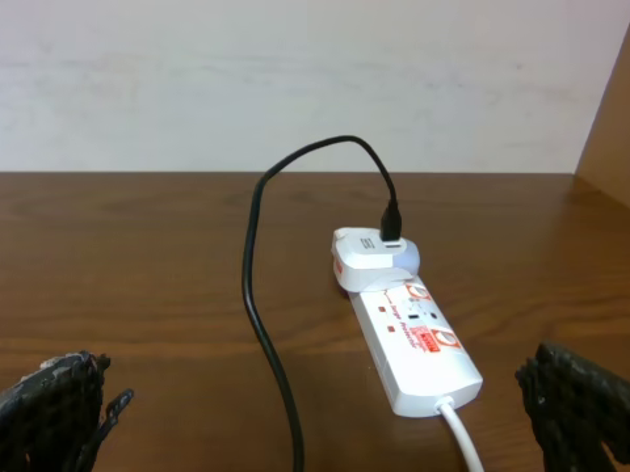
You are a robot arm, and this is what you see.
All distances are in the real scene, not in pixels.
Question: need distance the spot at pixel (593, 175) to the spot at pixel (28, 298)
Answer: 754 millimeters.

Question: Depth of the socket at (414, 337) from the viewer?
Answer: 307 millimeters.

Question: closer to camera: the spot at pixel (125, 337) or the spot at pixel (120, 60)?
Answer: The spot at pixel (125, 337).

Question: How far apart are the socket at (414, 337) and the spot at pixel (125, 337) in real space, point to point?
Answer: 217 millimeters.

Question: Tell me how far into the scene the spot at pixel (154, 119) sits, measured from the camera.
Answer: 556 millimeters.

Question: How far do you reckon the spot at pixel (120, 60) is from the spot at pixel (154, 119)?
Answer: 80 millimeters.

